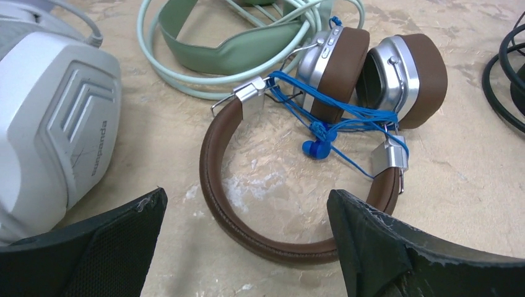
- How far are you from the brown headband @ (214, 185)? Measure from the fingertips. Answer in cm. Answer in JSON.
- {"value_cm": 3.9}
